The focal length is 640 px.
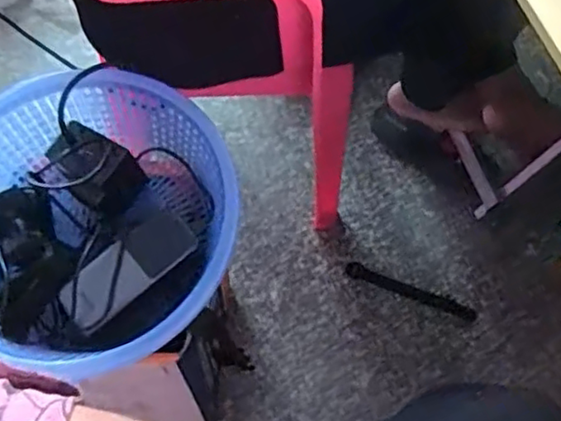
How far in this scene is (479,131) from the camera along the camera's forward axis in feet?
3.371

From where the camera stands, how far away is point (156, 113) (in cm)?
63.3

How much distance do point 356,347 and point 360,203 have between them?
0.232 metres

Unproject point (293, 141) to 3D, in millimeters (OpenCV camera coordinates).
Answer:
(23, -121, 1092)

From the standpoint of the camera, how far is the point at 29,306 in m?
0.569

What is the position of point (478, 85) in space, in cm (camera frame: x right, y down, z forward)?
(30.8, -19.4, 96.5)

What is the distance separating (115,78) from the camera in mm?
596

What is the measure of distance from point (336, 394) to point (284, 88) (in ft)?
1.387

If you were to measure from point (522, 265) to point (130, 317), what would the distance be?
64.0 centimetres

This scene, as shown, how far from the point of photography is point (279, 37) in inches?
26.72

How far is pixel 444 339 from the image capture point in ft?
3.022

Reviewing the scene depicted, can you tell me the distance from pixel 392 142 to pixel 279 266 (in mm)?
296

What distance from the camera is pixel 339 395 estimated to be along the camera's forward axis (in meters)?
0.894

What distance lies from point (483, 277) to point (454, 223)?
9.4 centimetres

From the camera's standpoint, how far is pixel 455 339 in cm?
92.1

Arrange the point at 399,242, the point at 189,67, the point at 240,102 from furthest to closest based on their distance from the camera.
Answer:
the point at 240,102
the point at 399,242
the point at 189,67

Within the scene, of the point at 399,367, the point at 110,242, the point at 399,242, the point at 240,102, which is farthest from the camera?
the point at 240,102

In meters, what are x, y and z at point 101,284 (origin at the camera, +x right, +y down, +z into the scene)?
(-0.162, 0.065, 0.591)

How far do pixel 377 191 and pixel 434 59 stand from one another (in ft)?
0.775

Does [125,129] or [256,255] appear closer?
[125,129]

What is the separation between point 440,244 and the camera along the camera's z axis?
3.276 ft

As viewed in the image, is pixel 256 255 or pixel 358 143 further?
pixel 358 143

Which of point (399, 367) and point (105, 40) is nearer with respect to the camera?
point (105, 40)
